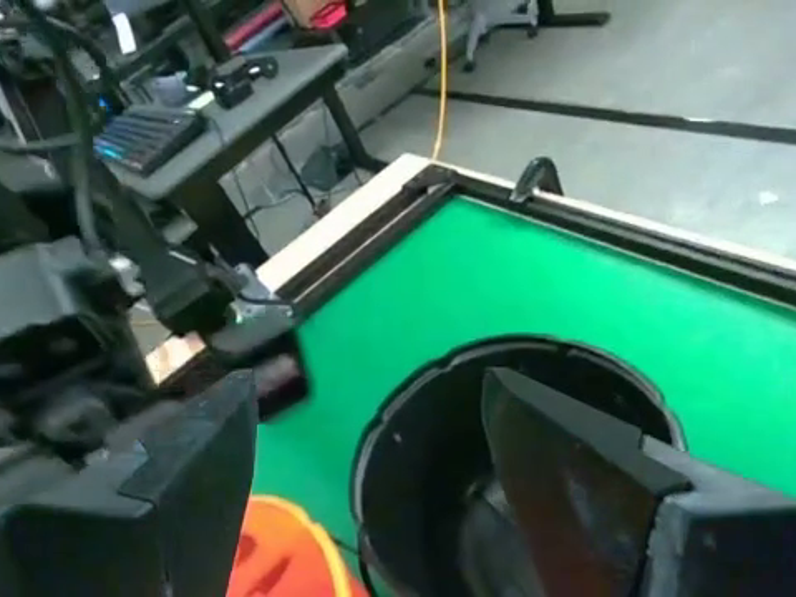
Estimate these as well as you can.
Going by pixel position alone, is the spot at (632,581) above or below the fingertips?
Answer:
below
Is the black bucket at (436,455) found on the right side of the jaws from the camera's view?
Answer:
yes
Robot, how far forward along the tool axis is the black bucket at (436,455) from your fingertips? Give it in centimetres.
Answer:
22.8cm
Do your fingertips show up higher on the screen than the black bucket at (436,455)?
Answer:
yes
